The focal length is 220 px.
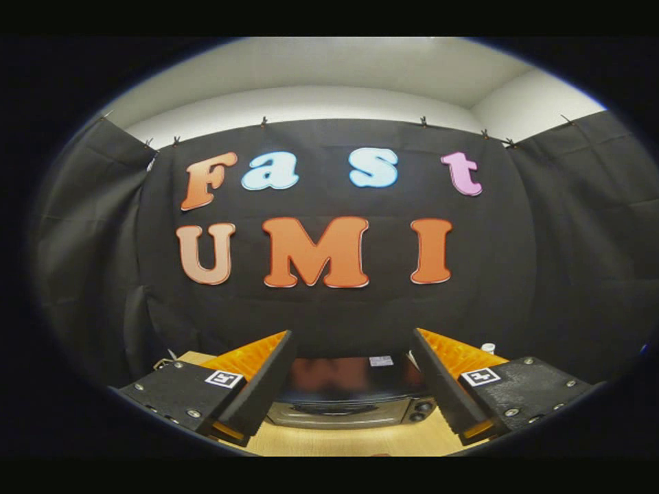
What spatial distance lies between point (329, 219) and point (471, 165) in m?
0.678

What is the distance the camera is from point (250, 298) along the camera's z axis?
765 mm

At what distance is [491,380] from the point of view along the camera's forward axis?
0.184 feet

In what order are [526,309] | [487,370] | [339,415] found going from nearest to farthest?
[487,370] → [339,415] → [526,309]

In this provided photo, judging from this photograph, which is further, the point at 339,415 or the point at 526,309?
the point at 526,309

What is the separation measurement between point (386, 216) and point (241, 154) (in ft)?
2.102

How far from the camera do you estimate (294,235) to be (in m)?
0.758

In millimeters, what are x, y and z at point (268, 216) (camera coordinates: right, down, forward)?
(-217, -124, 774)

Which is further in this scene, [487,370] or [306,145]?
[306,145]

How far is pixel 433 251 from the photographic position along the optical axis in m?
0.747

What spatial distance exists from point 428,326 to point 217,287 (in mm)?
815

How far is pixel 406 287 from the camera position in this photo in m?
0.742

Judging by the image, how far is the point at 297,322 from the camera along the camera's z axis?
74.9 centimetres

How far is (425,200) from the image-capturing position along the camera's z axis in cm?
76.0

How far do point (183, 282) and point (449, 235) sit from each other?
110.0 centimetres

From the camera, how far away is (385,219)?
754mm

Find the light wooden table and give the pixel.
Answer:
[349, 439]

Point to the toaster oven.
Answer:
[349,398]

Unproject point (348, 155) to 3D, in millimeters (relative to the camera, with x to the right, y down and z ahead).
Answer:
(62, -394, 777)
